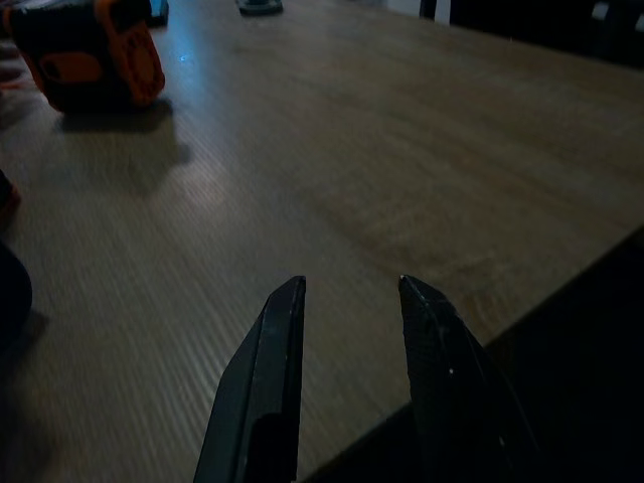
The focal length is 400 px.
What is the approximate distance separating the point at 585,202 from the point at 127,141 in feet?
1.062

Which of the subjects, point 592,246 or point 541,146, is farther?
point 541,146

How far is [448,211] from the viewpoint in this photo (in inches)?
9.11

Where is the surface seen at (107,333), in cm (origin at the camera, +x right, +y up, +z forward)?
(-9.6, -4.0, 18.0)

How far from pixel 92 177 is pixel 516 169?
28.8 cm

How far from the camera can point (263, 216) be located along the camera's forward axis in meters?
0.234

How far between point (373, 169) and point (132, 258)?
15.5cm

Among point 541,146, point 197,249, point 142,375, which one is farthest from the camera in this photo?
point 541,146

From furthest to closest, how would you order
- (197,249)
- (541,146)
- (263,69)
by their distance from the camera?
(263,69) → (541,146) → (197,249)

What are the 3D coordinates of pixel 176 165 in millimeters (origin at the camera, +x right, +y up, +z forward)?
(-103, 55, 286)

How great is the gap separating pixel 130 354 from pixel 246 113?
0.773 ft

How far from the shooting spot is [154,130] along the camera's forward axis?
0.330 m

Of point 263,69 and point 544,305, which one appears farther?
point 263,69

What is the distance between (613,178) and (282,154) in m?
0.214

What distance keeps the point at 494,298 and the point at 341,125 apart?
0.624 feet

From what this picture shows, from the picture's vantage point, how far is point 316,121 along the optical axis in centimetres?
32.6

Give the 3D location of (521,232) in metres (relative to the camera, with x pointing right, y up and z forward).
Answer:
(0.106, 0.006, 0.216)

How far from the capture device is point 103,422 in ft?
0.490

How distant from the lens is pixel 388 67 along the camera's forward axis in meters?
0.409

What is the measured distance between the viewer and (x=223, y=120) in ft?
1.104

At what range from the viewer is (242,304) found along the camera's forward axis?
18.8 centimetres

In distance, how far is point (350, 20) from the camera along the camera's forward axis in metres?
0.555

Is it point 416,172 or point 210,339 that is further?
point 416,172
